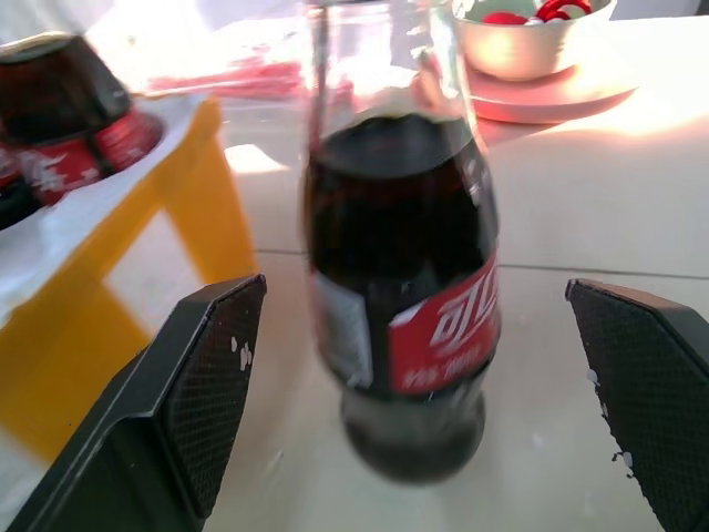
Input: Please tell me the depth of point (43, 173) as seen from the camera.
Options: 6 inches | 15 inches | 4 inches | 10 inches
Output: 6 inches
Input: how far past point (217, 480) is point (425, 194), depth-wise
Options: 5 inches | 3 inches | 2 inches | 1 inch
Output: 1 inch
Input: From this vantage point, how far off is point (209, 349)?
Options: 3 inches | 1 inch
Output: 3 inches
Input: What's the range from the camera to point (338, 377)?
Options: 5 inches | 3 inches
Output: 5 inches
Input: Q: distance between point (209, 349) and point (217, 480) (inches)? No need to be exact.
Output: 1 inch
Input: At what distance from the camera does point (429, 399) appear?
Options: 3 inches | 5 inches
Output: 5 inches
Input: How far away does point (490, 251) sit from the point where this was shot?
Options: 5 inches | 43 inches | 10 inches | 20 inches
Output: 5 inches
